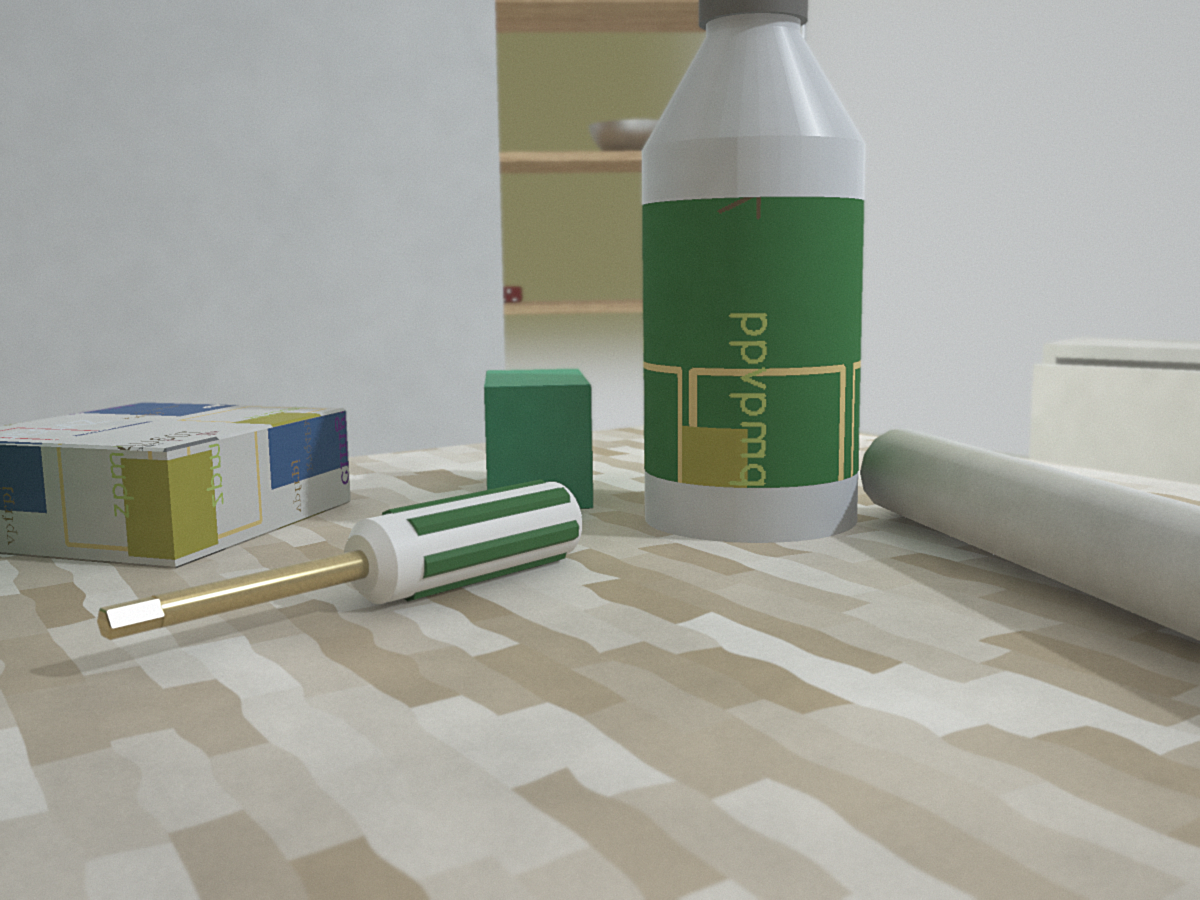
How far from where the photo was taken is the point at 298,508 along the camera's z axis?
0.337 m

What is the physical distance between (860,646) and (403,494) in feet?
0.646

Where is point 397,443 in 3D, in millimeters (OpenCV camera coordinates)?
(-135, -4, 753)

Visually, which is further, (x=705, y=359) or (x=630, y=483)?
(x=630, y=483)

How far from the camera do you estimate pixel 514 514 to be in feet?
0.884

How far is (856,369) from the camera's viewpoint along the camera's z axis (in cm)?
31.3

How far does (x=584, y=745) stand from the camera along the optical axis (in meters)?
0.177

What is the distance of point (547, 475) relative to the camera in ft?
1.142

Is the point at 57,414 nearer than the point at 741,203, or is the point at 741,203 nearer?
the point at 741,203

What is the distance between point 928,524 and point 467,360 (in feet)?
1.669

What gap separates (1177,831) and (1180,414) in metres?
1.368

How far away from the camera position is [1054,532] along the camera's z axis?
0.805ft

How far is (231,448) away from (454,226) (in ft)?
1.558

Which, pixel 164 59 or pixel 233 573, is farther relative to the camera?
pixel 164 59

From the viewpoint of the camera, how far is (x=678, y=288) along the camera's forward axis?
0.303m

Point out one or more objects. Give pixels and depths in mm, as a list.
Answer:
- block (539, 429): 346 mm
- bottle (752, 289): 294 mm

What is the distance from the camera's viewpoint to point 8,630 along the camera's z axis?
239 millimetres

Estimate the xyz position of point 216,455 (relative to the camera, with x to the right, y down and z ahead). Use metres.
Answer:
(-0.101, 0.001, 0.299)
